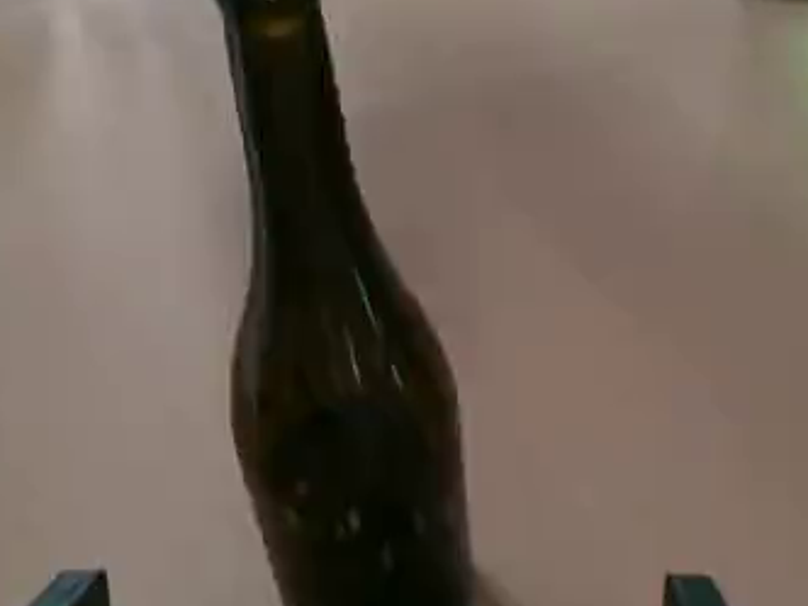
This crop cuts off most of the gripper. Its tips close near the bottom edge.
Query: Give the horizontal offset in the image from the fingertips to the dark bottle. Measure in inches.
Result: left: 1.1 in
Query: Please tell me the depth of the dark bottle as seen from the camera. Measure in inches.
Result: ~12.6 in
